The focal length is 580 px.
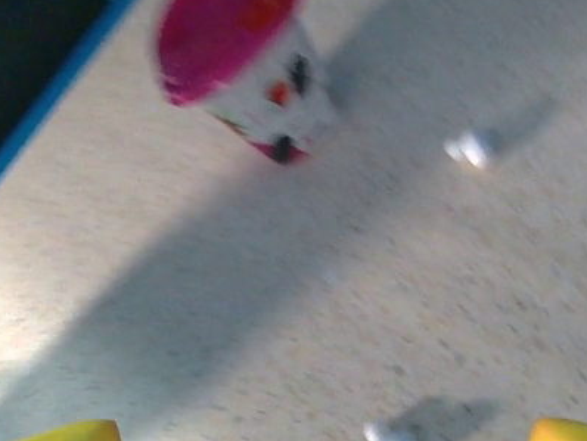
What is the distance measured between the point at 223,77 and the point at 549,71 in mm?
184

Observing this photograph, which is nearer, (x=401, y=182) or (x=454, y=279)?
(x=454, y=279)

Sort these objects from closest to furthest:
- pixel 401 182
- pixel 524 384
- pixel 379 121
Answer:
pixel 524 384 → pixel 401 182 → pixel 379 121

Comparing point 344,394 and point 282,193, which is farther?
point 282,193

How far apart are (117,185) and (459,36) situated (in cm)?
30.4

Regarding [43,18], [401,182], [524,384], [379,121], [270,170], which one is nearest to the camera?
[524,384]

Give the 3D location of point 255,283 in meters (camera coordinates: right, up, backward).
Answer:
(-0.023, -0.040, -0.363)

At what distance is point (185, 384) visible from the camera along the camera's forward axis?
1.157 feet

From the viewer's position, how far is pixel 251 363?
1.094 feet

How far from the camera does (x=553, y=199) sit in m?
0.284

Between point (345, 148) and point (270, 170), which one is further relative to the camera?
point (270, 170)

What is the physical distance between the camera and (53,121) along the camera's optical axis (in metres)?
0.639

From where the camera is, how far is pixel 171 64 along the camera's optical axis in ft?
1.111

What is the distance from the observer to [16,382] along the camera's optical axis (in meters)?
0.442

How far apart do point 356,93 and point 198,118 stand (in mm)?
152

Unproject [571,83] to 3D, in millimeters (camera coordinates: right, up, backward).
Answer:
(153, 76, -313)

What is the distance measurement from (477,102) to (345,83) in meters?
0.105

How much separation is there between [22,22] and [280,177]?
45.9cm

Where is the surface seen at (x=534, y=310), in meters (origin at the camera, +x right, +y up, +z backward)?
(0.112, -0.042, -0.263)

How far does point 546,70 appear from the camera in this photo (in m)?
0.326

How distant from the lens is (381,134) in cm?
37.0

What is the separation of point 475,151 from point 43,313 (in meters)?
0.357

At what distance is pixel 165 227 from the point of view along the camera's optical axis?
439mm
